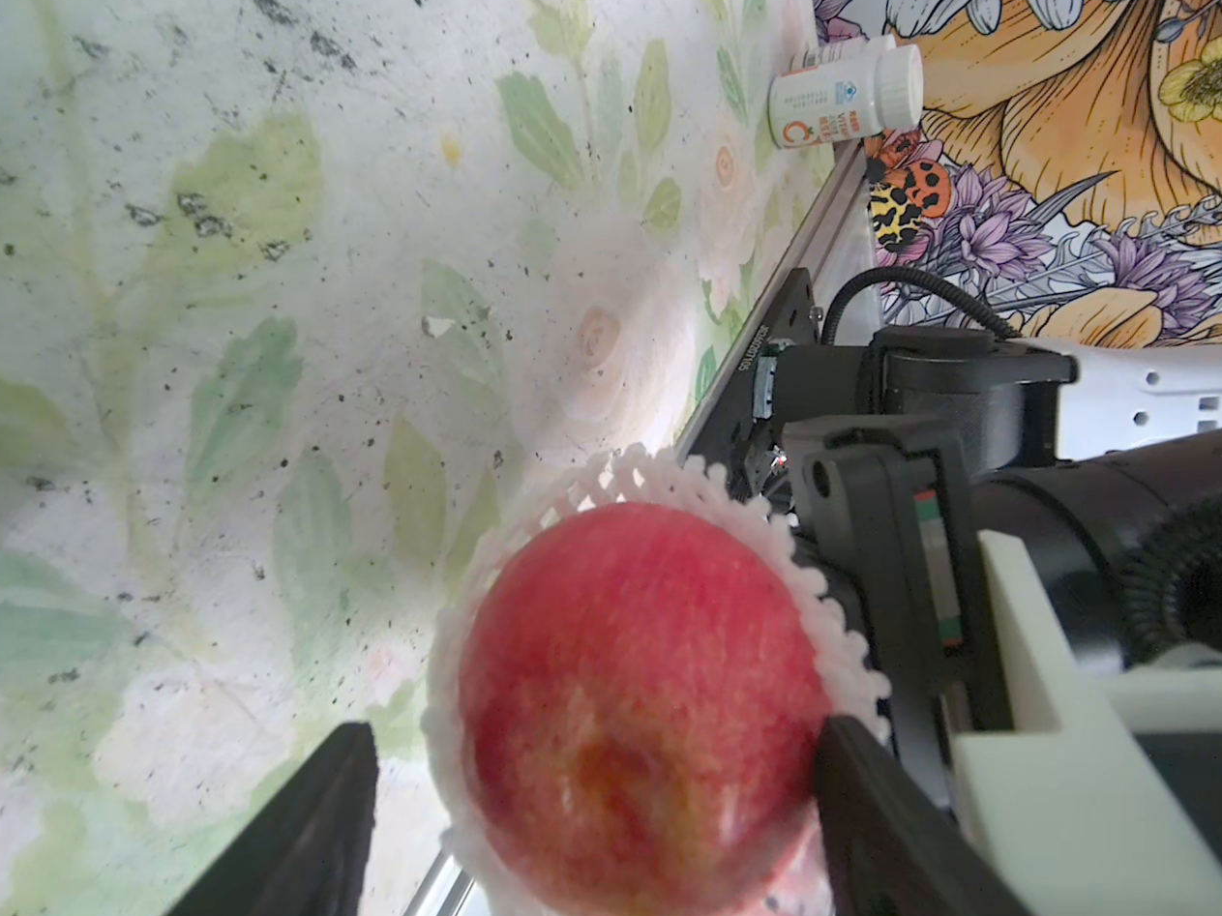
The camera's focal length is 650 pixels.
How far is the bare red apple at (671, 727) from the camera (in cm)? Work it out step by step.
Physical span ≈ 4.9 cm
Opposite edges: (460, 689), (813, 754)
Span in pixels = sqrt((813 - 460)^2 + (754 - 689)^2) = 359 px
Distance = focal length * physical span / span in pixels = 650 * 4.9 / 359 = 8.9 cm
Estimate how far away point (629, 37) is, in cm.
28.2
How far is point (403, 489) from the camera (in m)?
0.194
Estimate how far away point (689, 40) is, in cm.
32.5
